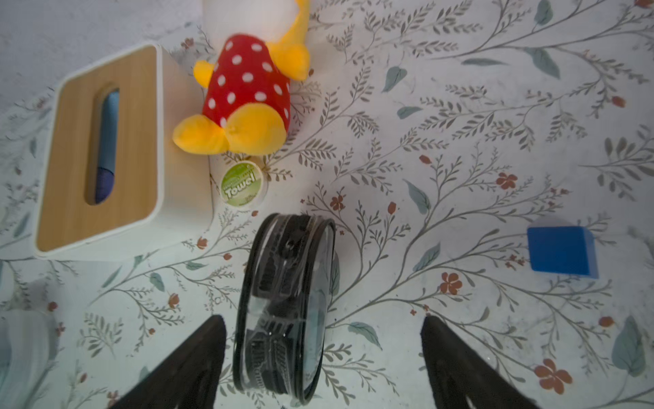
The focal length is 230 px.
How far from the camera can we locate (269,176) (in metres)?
0.230

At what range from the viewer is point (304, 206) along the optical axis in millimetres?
215

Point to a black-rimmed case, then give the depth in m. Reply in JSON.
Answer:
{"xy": [286, 305], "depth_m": 0.115}

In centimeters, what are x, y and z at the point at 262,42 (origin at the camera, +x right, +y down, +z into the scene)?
(-5.3, -12.9, 20.0)

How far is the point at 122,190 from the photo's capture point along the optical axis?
0.183 m

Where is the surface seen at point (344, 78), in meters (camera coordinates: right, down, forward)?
(0.022, -0.122, 0.244)

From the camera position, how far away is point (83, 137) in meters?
0.210

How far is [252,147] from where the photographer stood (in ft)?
0.597

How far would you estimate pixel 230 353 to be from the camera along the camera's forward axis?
0.193 metres

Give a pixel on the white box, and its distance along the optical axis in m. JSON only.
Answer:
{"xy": [99, 152], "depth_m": 0.208}

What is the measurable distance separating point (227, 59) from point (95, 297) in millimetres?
256

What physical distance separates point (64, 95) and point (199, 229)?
0.620ft

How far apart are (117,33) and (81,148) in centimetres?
24.5

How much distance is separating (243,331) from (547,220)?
0.738 ft

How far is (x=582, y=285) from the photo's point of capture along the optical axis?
0.526ft

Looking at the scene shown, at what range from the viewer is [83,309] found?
231 millimetres

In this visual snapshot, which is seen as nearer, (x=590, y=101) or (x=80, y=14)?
(x=590, y=101)

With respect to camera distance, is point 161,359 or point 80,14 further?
point 80,14

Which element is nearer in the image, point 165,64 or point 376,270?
point 376,270
